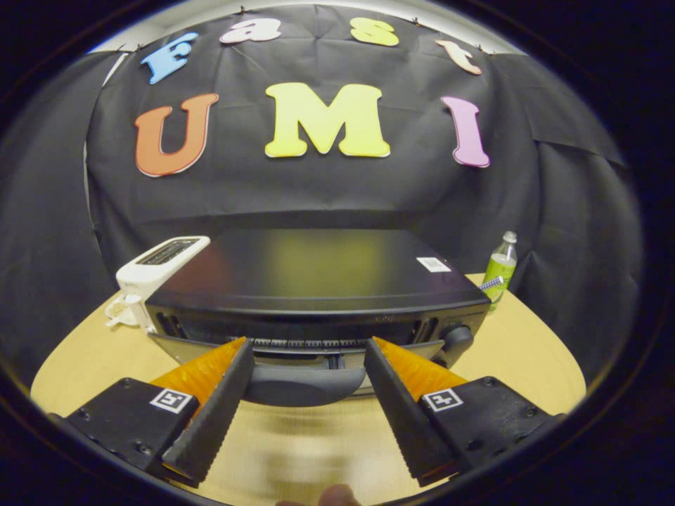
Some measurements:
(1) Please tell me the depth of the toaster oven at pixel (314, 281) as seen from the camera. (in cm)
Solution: I'd estimate 20.5 cm.
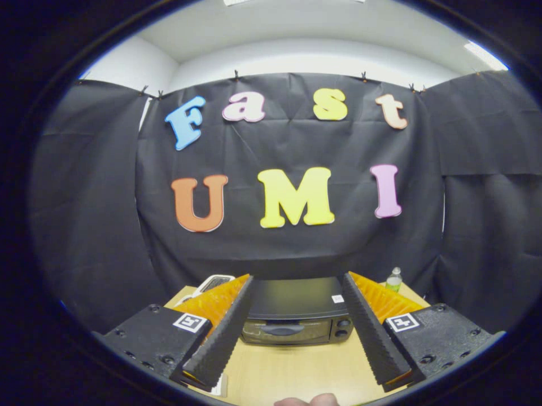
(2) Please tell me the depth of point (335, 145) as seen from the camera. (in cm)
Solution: I'd estimate 86.3 cm.
